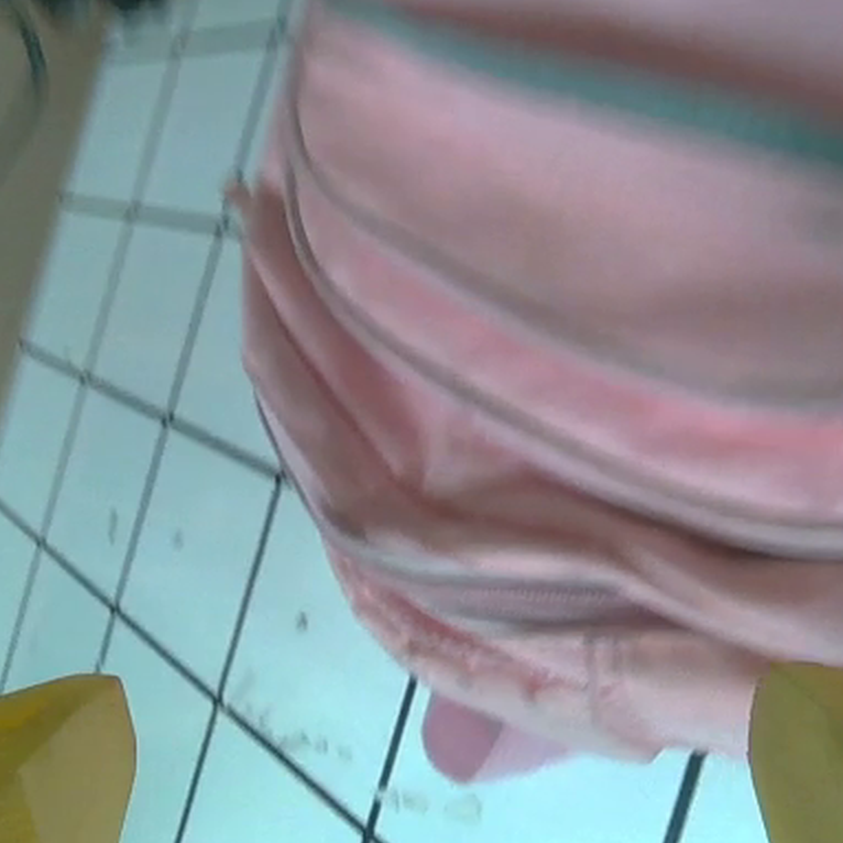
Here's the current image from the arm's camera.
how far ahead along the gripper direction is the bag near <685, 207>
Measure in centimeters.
11.0
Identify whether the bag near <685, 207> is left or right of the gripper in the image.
right
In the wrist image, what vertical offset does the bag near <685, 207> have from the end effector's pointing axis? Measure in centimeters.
up: 2.7
